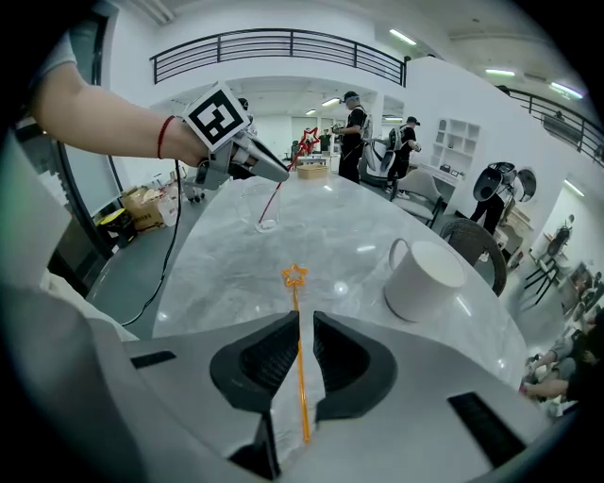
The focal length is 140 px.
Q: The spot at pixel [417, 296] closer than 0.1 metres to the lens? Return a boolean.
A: false
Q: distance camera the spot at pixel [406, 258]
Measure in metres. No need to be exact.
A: 0.16 metres
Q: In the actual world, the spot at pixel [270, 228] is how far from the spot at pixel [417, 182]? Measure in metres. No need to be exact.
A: 1.70 metres
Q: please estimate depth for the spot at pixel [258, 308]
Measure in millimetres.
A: 193 millimetres
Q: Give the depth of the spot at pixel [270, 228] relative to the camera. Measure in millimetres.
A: 345 millimetres
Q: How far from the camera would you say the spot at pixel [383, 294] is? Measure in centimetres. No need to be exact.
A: 20 centimetres
